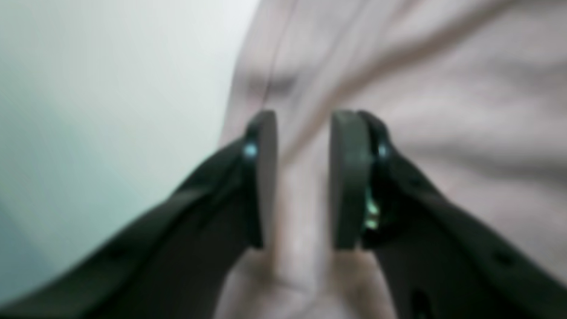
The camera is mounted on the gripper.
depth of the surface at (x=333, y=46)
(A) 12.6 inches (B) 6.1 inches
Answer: (B) 6.1 inches
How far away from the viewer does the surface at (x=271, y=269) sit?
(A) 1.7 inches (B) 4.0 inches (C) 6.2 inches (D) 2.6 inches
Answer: (C) 6.2 inches
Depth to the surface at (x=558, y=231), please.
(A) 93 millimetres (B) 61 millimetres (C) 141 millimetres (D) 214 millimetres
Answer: (C) 141 millimetres
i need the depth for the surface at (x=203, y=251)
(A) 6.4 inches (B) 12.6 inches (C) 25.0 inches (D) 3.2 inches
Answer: (D) 3.2 inches
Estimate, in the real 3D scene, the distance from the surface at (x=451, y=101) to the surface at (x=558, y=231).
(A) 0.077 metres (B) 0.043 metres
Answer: (A) 0.077 metres
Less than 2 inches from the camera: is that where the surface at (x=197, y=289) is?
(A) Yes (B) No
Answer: (B) No
